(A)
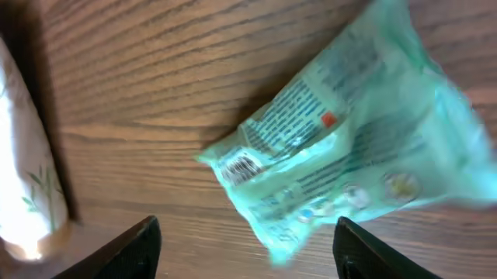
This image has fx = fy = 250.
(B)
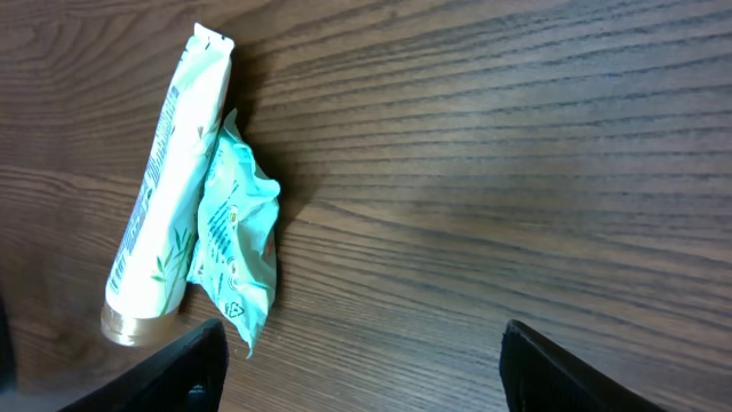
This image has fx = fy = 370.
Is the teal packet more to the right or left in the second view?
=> left
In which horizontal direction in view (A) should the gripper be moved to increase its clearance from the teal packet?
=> left
